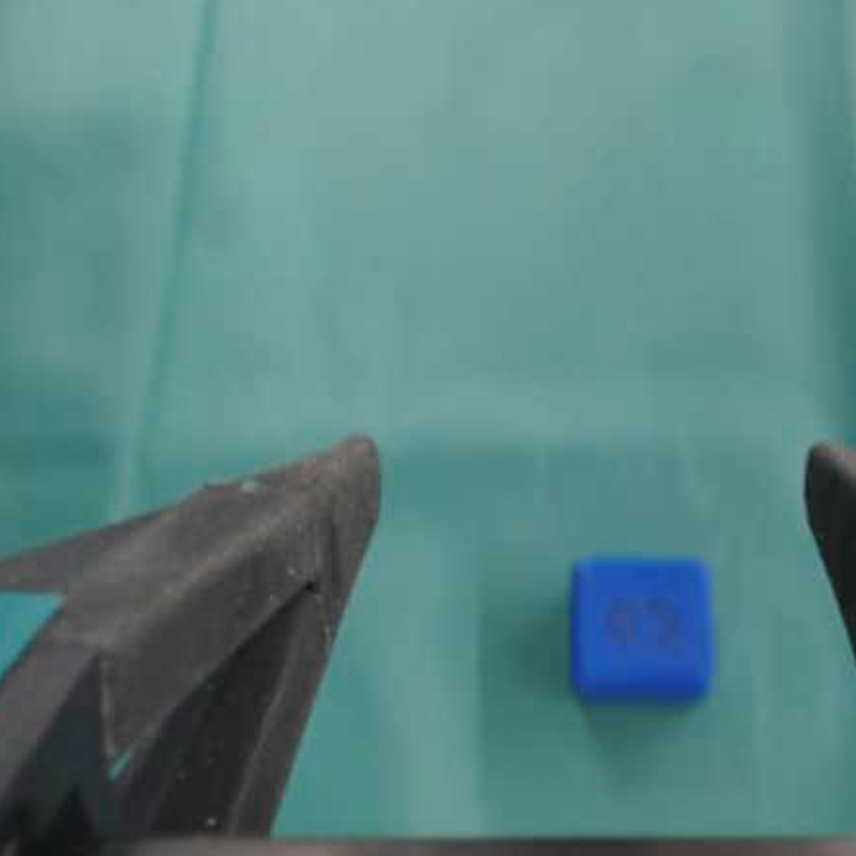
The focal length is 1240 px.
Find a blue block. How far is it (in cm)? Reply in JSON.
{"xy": [643, 629], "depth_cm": 33.6}
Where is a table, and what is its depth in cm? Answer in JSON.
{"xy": [558, 197], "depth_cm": 42.6}
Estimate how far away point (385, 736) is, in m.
0.368
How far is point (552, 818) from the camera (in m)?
0.360
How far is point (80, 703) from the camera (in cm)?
8.8
